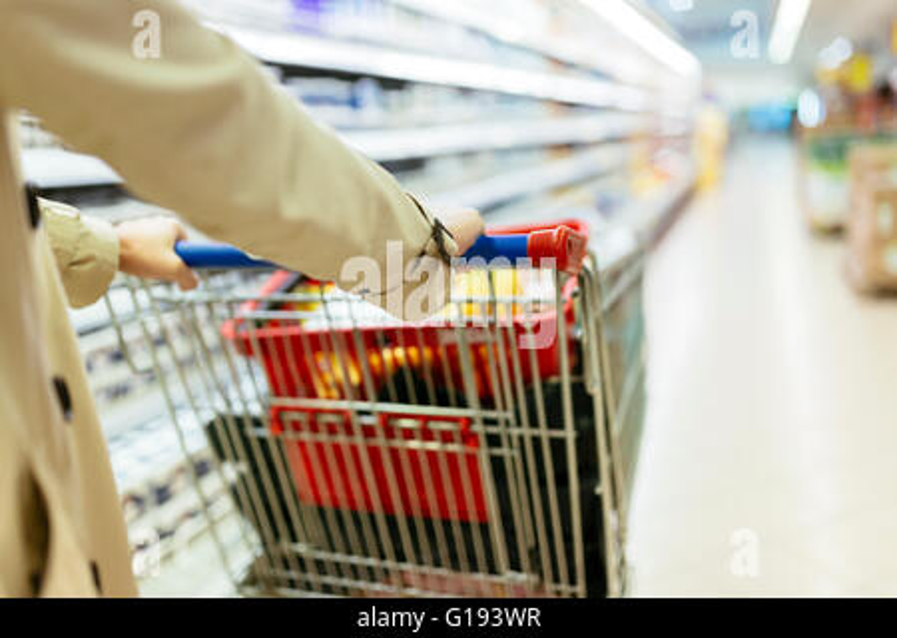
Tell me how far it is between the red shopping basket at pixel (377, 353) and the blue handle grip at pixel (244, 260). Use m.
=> ~0.221 meters.
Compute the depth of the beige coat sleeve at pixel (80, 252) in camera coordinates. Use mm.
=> ~1171 millimeters.
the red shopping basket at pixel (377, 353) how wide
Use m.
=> ~0.435 meters.
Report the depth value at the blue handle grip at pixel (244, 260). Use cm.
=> ~122.0 centimeters.
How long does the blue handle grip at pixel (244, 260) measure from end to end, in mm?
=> ~440 millimeters.
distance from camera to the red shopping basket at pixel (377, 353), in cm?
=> ~131.1 centimeters.
